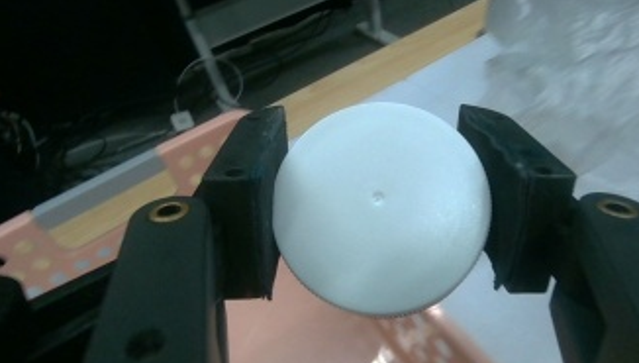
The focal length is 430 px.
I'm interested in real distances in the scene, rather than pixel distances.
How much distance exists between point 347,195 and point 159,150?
0.768 ft

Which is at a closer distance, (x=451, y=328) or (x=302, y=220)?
(x=302, y=220)

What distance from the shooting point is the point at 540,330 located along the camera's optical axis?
227mm

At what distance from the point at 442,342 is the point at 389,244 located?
110mm

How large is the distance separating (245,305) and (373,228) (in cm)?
22.5

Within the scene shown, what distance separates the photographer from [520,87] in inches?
14.24

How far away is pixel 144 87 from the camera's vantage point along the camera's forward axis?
1664 millimetres

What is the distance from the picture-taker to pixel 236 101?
5.512ft

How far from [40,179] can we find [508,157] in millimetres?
1691

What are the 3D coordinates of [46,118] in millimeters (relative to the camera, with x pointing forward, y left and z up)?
(1696, 1048, 242)

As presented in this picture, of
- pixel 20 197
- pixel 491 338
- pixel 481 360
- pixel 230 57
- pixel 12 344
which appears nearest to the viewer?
pixel 12 344

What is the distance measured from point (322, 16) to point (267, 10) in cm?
45.4

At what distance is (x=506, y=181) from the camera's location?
7.3 centimetres

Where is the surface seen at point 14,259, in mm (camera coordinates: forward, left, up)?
(271, 184, -47)

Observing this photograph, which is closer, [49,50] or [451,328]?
[451,328]

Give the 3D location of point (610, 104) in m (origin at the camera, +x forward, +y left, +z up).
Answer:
(0.312, -0.226, 0.059)

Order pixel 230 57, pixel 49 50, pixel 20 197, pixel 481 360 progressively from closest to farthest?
pixel 481 360
pixel 20 197
pixel 49 50
pixel 230 57

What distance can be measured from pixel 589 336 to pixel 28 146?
1785mm

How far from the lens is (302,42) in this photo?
1.965 metres

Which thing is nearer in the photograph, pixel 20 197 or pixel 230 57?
pixel 20 197

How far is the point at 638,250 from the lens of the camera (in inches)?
2.13

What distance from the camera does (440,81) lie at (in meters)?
0.410

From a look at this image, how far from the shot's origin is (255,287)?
7.6 centimetres
